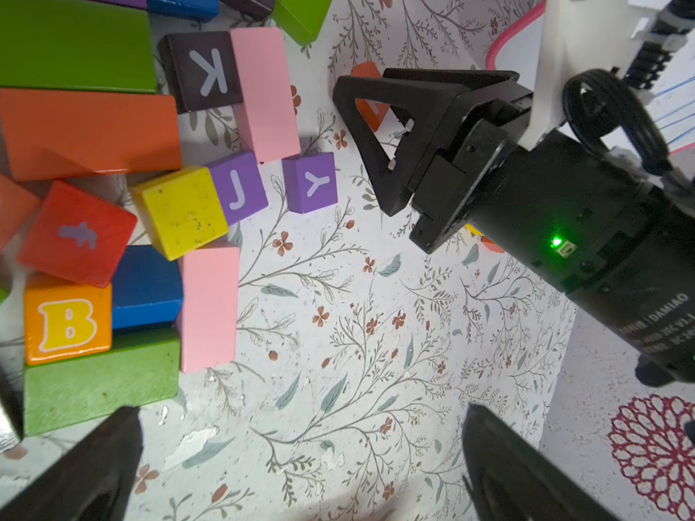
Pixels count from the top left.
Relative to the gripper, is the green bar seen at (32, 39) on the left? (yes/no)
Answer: Yes.
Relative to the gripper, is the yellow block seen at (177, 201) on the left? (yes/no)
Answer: Yes.
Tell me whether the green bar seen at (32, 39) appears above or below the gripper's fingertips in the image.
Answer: Above.
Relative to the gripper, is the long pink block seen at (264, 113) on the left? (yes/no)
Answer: Yes.
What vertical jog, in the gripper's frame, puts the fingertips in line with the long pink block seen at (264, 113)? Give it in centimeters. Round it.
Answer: 6 cm up.
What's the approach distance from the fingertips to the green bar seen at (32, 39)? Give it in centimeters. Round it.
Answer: Approx. 7 cm.
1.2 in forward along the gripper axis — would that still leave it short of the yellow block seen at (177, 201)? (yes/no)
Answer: Yes.
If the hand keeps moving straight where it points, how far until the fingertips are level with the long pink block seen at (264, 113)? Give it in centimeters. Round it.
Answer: Approx. 12 cm.
